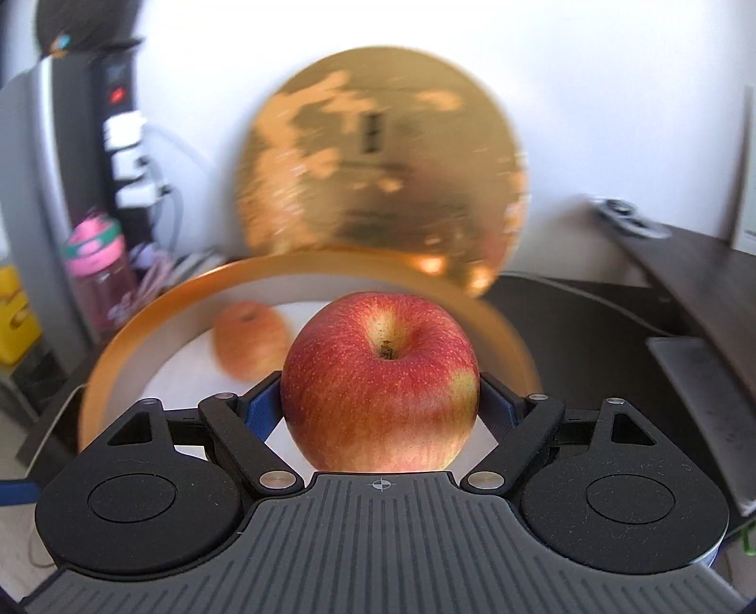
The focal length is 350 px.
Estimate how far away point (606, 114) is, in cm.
38.4
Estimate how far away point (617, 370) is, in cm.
35.8
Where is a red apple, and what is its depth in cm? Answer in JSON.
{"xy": [379, 380], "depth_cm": 10.1}
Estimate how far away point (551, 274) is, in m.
0.54
